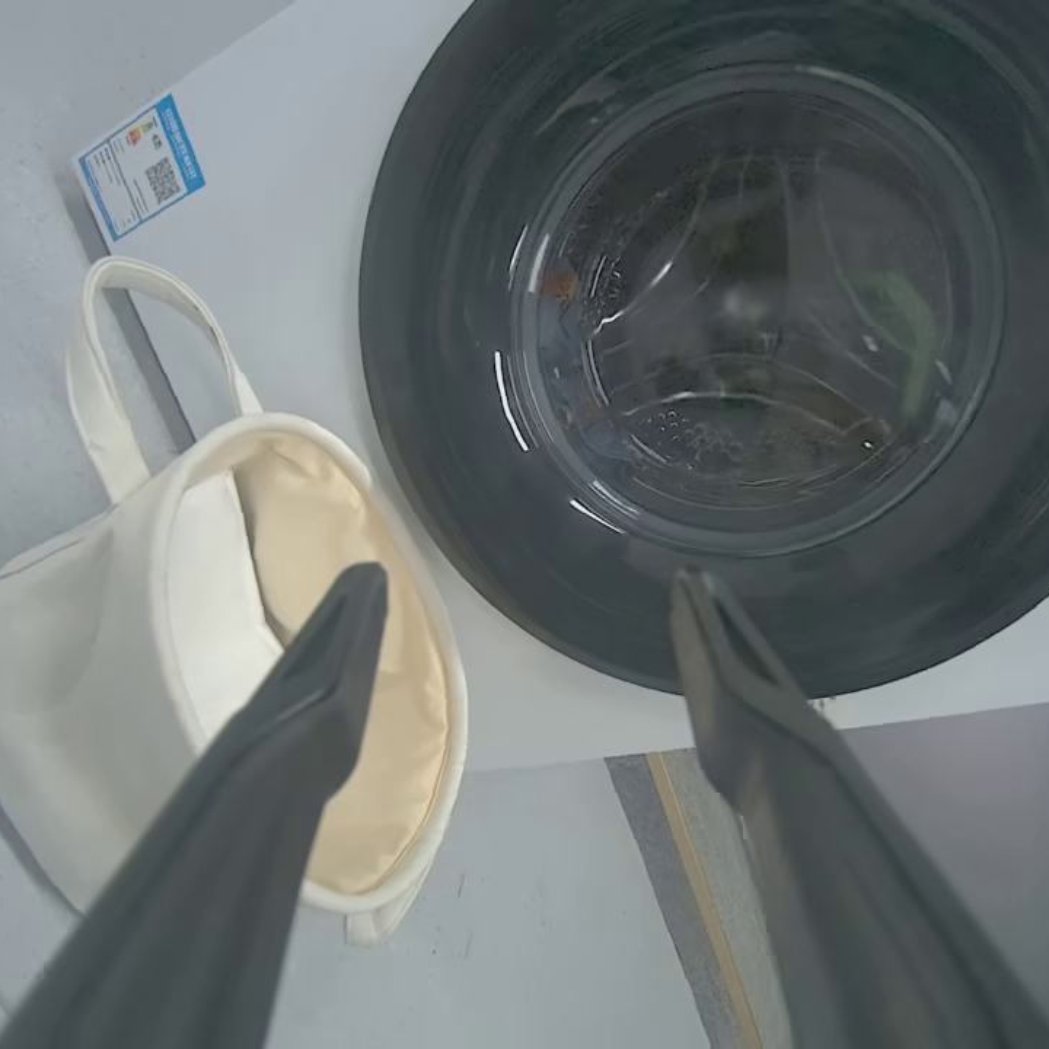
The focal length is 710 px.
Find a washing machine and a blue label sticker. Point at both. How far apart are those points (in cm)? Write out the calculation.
Washing machine: at (902, 308), depth ≈ 42.6 cm
Blue label sticker: at (139, 169), depth ≈ 50.8 cm
Difference in the image plane ≈ 53.1 cm
Depth difference = 50.8 - 42.6 = 8.2 cm
Total distance = sqrt(difference in the image plane^2 + depth difference^2) = sqrt(53.1^2 + 8.2^2) = 53.7 cm
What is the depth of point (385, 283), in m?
0.44
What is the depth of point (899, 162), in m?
0.40
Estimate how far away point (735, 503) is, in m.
0.49
